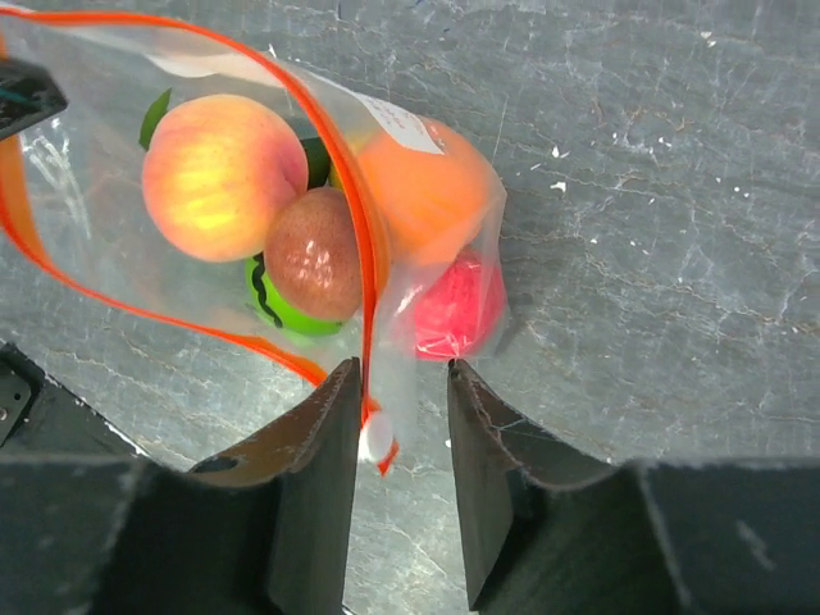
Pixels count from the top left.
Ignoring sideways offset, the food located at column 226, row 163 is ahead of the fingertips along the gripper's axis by eleven centimetres.
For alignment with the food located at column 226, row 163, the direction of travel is left.
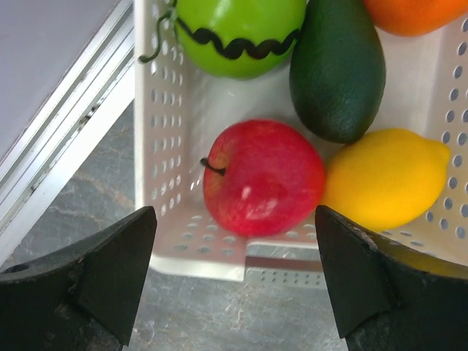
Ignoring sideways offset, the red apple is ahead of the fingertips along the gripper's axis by two centimetres.
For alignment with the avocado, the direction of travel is right.
